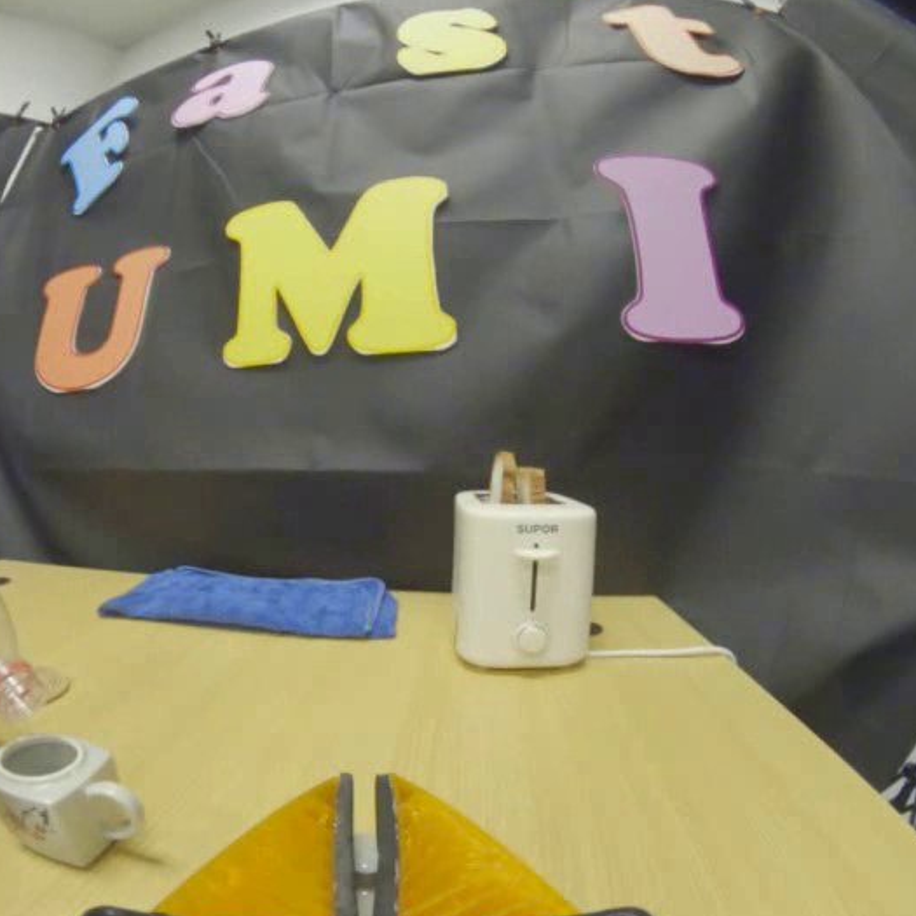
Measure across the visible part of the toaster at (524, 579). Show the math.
Actual span ≈ 12.6 cm
Opposite edges: (452, 578), (592, 581)
Apparent span = sqrt((592 - 452)^2 + (581 - 578)^2) = 140 px
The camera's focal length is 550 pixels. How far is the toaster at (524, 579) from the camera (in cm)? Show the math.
Distance = focal length * actual span / apparent span = 550 * 12.6 / 140 = 49.5 cm
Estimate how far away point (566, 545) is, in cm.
45.3
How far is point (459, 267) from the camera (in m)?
0.639
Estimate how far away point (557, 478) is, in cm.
65.8
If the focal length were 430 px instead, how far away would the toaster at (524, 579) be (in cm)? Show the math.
Distance = focal length * actual span / apparent span = 430 * 12.6 / 140 = 38.7 cm
